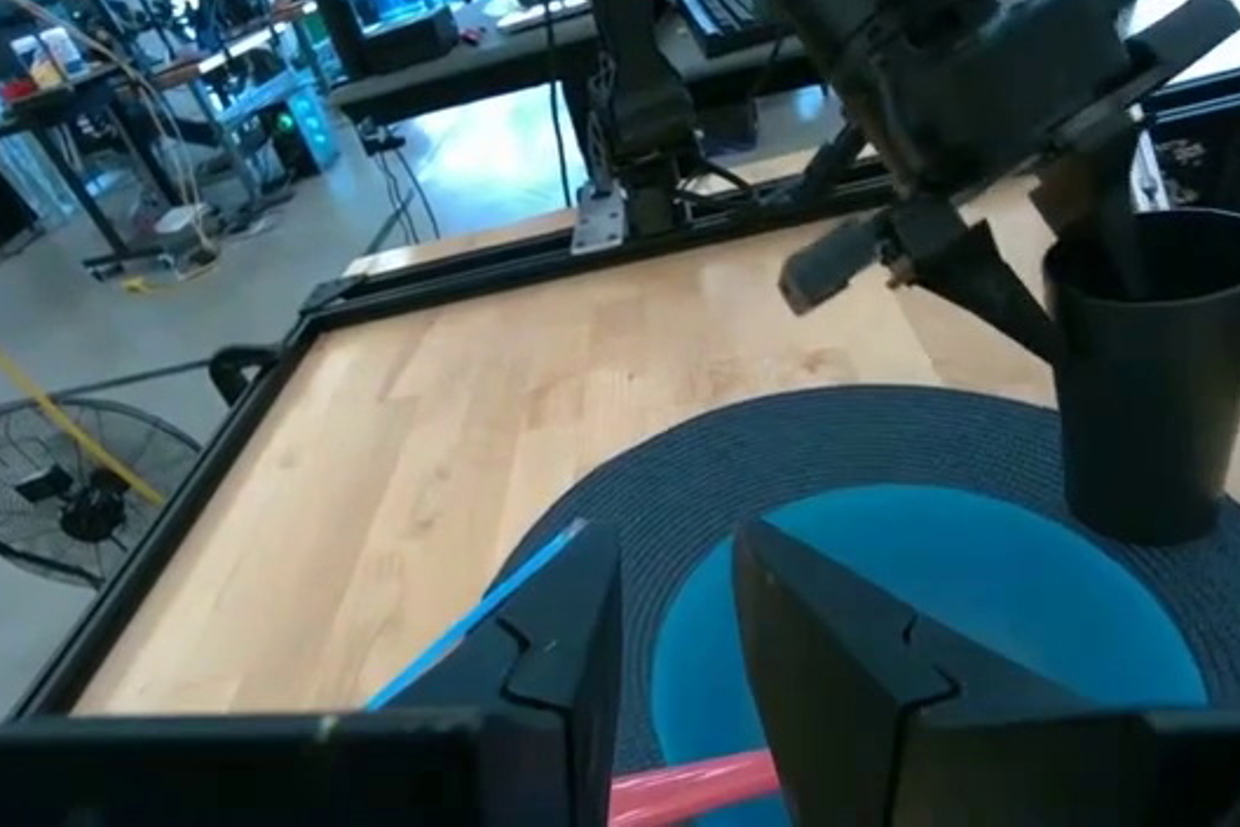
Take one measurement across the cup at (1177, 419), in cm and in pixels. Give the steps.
Real span ≈ 14.2 cm
Opposite edges: (1160, 211), (1188, 540)
Span in pixels = √((1188 - 1160)² + (540 - 211)²) = 330 px
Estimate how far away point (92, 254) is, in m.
4.73
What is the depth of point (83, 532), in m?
1.69
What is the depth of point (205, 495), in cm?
58.7
